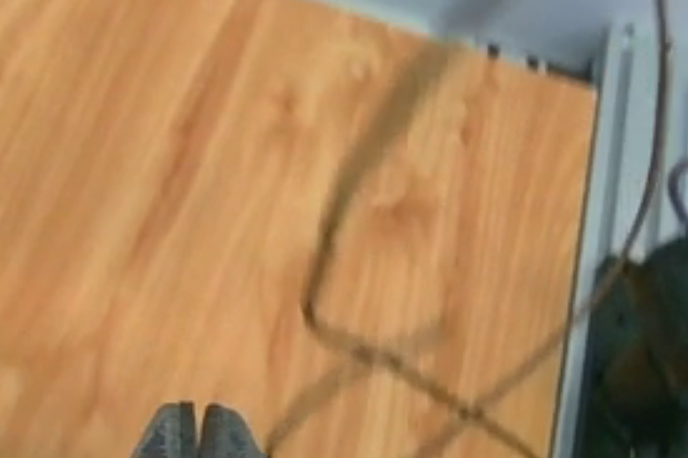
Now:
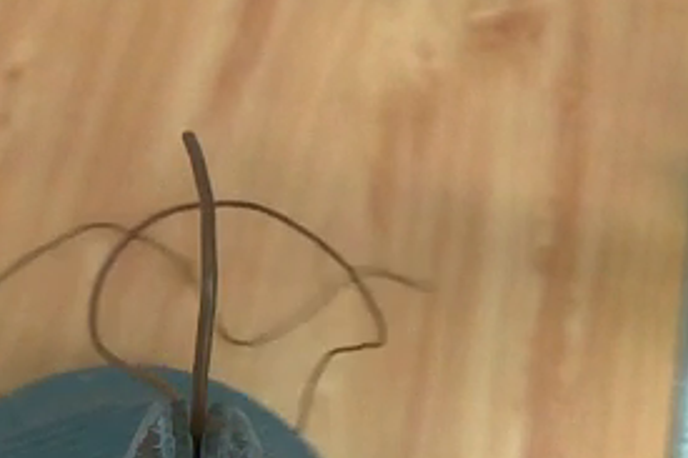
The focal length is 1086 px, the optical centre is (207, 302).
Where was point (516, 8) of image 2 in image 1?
[410, 197]
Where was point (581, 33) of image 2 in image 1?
[465, 224]
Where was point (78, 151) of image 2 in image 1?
[0, 286]
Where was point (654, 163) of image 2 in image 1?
[523, 344]
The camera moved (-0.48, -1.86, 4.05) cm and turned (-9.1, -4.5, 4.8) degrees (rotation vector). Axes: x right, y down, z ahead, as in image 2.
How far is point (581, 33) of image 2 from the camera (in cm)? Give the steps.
Same point in image 1: (465, 224)
Lens distortion: small
Corrected for the turn = (465, 224) rotated by (9.1, 4.5, -4.8) degrees = (550, 17)
Parallax in x = 550 − 581 = -31 px
Pixels from centre = 550 − 207 = 343 px
Depth = (focal length × move right − pixels from centre × move ahead) / parallax = (1086 × (-0.48) − 343 × 4.05) / (-31) = (-521.28 − 1389.15) / (-31) = -1910.43 / (-31) = 61.6 cm
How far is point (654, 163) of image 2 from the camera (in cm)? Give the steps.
Same point in image 1: (523, 344)
Lens distortion: small
Corrected for the turn = (523, 344) rotated by (9.1, 4.5, -4.8) degrees = (616, 138)
Parallax in x = 616 − 654 = -38 px
Pixels from centre = 616 − 207 = 409 px
Depth = (focal length × move right − pixels from centre × move ahead) / parallax = (1086 × (-0.48) − 409 × 4.05) / (-38) = (-521.28 − 1656.45) / (-38) = -2177.73 / (-38) = 57.3 cm
